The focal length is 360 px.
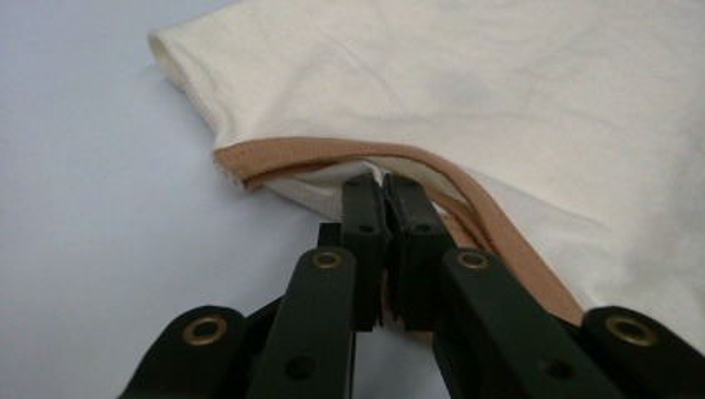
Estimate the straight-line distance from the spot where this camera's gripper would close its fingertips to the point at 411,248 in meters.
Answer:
0.035

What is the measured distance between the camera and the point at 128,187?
0.376 feet

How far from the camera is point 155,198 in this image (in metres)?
0.113

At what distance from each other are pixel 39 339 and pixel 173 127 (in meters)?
0.073

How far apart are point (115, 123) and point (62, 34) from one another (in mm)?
55

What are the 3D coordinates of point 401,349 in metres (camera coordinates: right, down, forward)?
(0.012, 0.036, 0.086)

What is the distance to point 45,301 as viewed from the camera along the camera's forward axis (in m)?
0.098

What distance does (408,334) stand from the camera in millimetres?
87

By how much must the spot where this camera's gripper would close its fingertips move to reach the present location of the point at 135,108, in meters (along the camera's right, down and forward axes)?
(-0.088, -0.040, 0.015)

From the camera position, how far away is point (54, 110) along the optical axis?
12.7cm

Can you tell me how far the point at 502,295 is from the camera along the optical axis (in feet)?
0.205

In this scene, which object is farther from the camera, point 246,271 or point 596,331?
point 246,271

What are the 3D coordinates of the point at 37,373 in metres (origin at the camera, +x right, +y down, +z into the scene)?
(-0.079, 0.043, 0.090)

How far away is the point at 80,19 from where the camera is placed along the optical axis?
0.485ft

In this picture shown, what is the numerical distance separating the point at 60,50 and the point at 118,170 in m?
0.065

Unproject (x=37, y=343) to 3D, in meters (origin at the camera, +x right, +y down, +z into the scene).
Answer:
(-0.082, 0.037, 0.093)

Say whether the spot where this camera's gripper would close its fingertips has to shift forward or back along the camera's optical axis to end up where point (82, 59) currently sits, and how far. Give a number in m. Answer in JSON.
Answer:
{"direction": "forward", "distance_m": 0.025}

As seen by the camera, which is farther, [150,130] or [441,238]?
[150,130]

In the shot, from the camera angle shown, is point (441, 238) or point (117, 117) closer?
point (441, 238)

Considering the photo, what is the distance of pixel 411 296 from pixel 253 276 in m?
0.048

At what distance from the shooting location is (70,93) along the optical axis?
0.130m

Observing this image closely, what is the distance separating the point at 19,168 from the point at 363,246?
11.7 centimetres

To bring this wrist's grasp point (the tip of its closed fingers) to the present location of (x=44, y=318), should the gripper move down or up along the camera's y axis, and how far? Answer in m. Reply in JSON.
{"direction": "down", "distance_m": 0.024}

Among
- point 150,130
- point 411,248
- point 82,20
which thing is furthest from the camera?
point 82,20

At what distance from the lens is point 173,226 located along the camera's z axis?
0.359ft

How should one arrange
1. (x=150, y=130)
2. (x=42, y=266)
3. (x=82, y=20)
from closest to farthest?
(x=42, y=266)
(x=150, y=130)
(x=82, y=20)

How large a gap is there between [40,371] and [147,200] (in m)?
0.051
